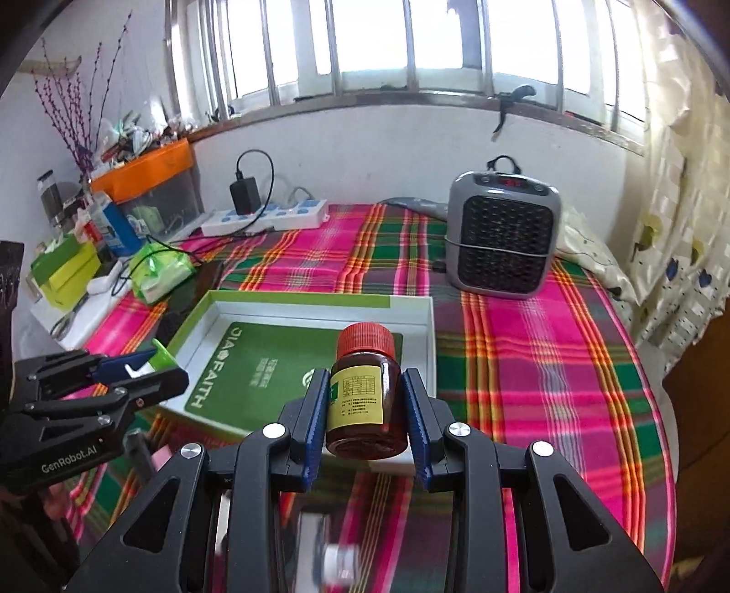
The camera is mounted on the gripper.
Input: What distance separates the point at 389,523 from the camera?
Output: approx. 13.9 cm
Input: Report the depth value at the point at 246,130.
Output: approx. 48.2 cm
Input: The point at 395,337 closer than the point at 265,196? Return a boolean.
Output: true
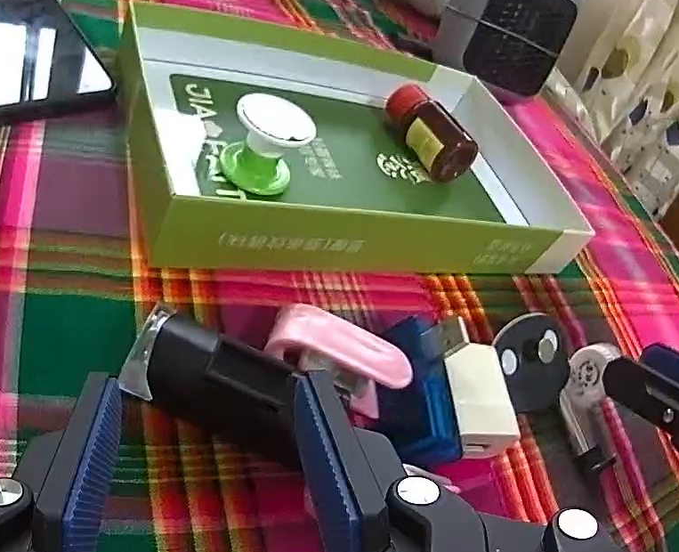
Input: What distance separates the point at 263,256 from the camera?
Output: approx. 19.8 cm
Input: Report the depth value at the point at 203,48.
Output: approx. 27.1 cm
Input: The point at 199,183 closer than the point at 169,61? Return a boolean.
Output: true
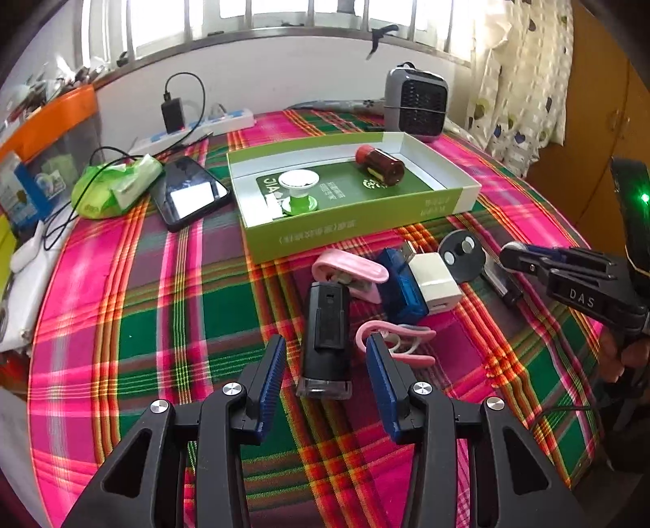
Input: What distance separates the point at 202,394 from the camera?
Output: approx. 12.1 cm
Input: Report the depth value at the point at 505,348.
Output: approx. 14.1 cm
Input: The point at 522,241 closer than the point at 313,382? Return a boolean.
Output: false
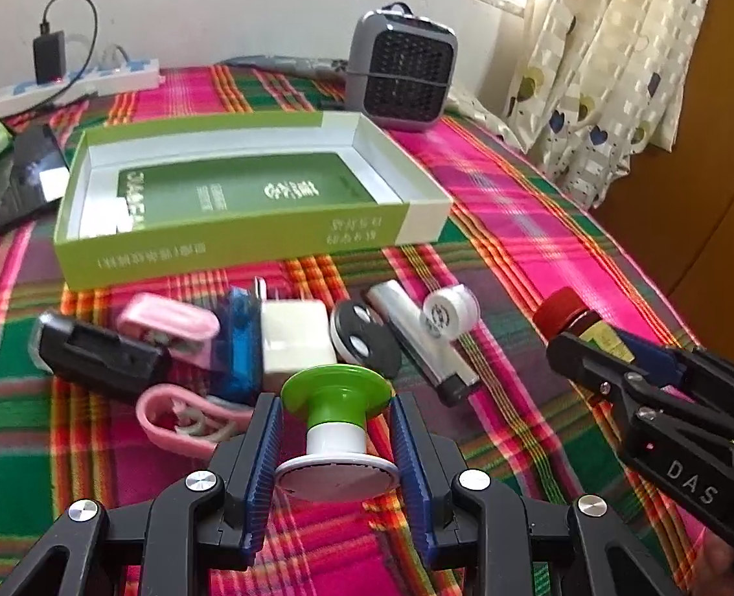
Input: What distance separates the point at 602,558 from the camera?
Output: approx. 5.0 cm
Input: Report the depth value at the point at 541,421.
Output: approx. 19.3 cm
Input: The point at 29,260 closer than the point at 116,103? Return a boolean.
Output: true
